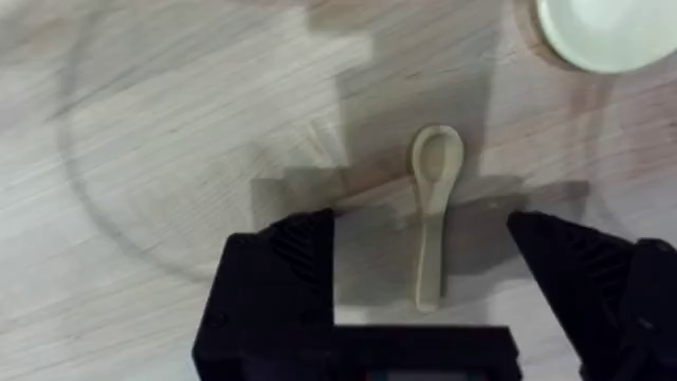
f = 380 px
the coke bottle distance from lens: not visible
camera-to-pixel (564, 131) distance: 194 mm
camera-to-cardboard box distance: not in frame
